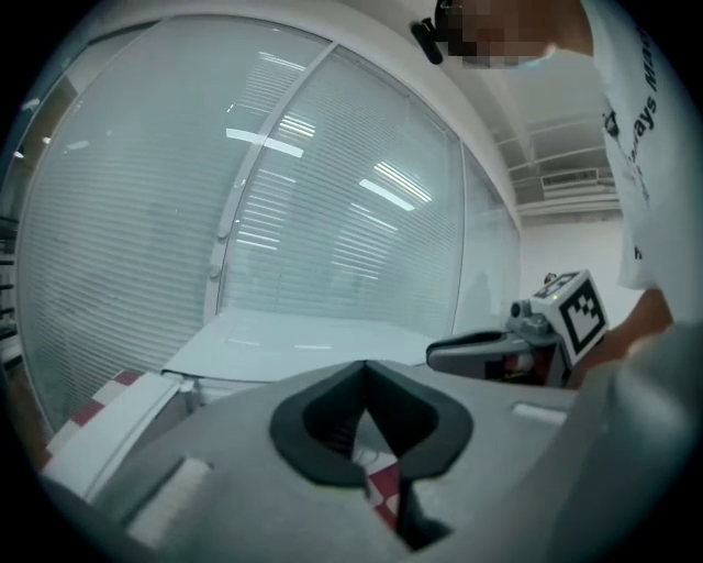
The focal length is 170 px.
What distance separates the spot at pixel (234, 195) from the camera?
I'd estimate 37.7cm.
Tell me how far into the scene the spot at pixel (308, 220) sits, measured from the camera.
That's 49.6cm.
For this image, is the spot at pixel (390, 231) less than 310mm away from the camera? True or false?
False.
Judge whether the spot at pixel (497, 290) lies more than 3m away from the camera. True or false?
False.
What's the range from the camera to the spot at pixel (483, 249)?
Roughly 120.7cm.
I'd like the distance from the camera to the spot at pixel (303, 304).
It's about 50.1cm away.
